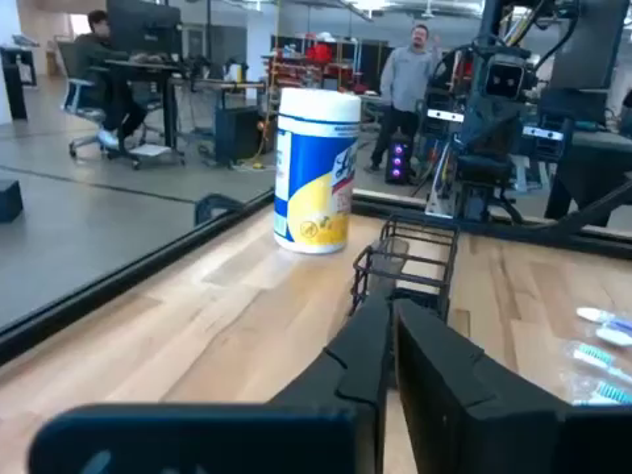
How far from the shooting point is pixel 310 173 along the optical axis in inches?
22.03

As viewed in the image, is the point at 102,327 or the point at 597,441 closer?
the point at 597,441

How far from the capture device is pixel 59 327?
1.351 feet

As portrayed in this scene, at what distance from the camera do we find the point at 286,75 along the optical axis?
4259 mm

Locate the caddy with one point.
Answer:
(407, 257)

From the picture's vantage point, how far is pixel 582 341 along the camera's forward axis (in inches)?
16.71

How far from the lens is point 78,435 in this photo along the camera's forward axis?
3.7 centimetres

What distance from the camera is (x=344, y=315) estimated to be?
45.7 centimetres

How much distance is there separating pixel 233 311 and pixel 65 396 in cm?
16.4

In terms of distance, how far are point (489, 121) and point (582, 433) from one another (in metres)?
0.54

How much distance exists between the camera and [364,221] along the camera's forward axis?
748 millimetres

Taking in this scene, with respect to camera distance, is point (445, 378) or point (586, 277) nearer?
point (445, 378)

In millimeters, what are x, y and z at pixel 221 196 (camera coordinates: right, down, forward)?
(-152, -66, 716)

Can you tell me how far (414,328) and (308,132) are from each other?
0.48 meters

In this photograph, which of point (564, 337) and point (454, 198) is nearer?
point (564, 337)

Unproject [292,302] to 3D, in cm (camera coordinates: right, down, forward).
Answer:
(-2.4, 7.2, 47.6)

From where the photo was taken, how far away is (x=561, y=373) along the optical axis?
0.37 m

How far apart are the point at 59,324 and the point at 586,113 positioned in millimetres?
1254
